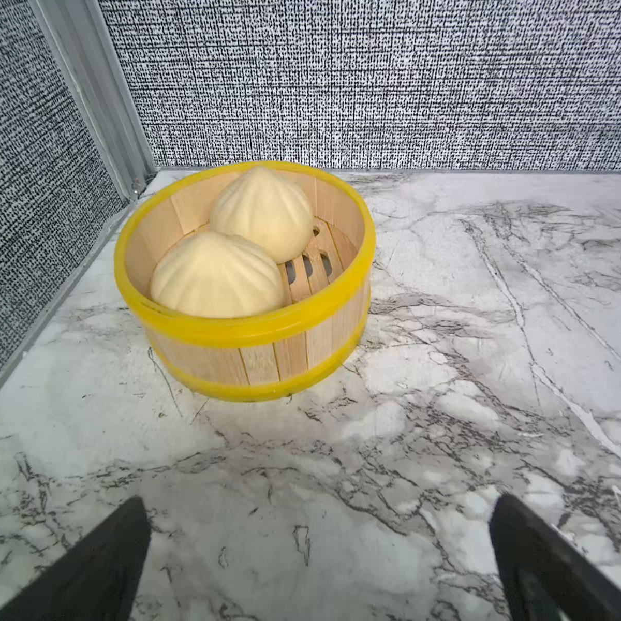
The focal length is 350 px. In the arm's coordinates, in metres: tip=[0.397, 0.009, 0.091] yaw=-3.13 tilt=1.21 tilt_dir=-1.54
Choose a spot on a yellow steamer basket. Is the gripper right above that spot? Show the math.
Yellow steamer basket: at (250, 358)
Spot straight below the gripper: (318, 578)
Offset right in the image ≈ -0.035 m
Offset up in the image ≈ 0.085 m
Image right, in the arm's axes = (cos(yaw), sin(yaw)) = (cos(-3.13), sin(-3.13)) = (-1.000, -0.012)
Image up, in the arm's axes = (-sin(yaw), cos(yaw)) = (0.012, -1.000)
Move = offset right × image right + offset up × image up = -0.035 × (-1.000, -0.012) + 0.085 × (0.012, -1.000) = (0.036, -0.085) m
Goal = tip + move = (0.397, 0.009) + (0.036, -0.085) = (0.433, -0.076) m
Distance to move = √(0.036² + (-0.085)²) = 0.092 m
Lined up (within 0.02 m)? 0.092 ≥ 0.02, so no
